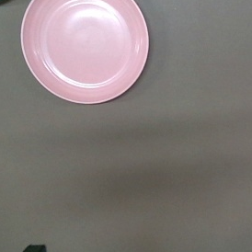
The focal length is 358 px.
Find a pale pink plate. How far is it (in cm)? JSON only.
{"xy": [85, 38], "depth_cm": 57.7}
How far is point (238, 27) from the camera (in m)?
0.586
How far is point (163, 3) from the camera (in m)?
0.574
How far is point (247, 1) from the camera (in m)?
0.578
